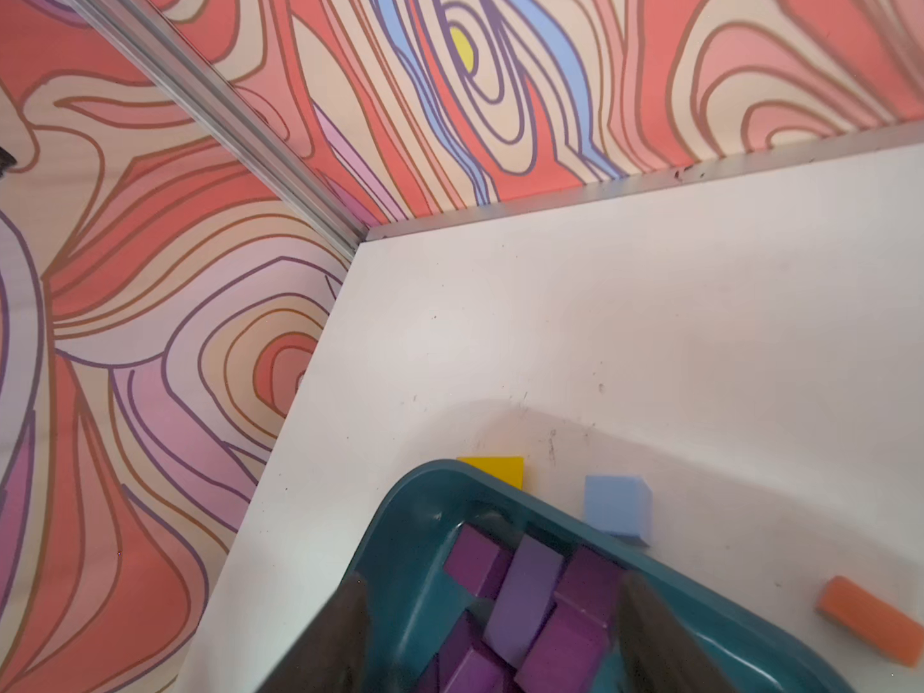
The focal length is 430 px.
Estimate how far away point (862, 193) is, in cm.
27.2
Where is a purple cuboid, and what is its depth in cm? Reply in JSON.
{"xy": [469, 667], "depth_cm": 23.5}
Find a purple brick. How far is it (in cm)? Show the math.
Position in the image: (525, 598)
Edges: (499, 593), (547, 612)
Size in pixels = sqrt((547 - 499)**2 + (612 - 593)**2) = 52 px
Real size ~ 3.0 cm
Depth = focal length * real size / size in pixels = 430 * 3.0 / 52 = 24.8 cm
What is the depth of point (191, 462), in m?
0.445
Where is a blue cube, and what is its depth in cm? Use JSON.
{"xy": [619, 495], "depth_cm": 23.7}
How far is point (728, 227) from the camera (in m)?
0.308
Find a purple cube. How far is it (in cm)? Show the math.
Position in the image: (478, 561)
Edges: (451, 551), (505, 576)
Size in pixels = sqrt((505 - 451)**2 + (576 - 551)**2) = 60 px
Real size ~ 3.5 cm
Depth = focal length * real size / size in pixels = 430 * 3.5 / 60 = 25.1 cm
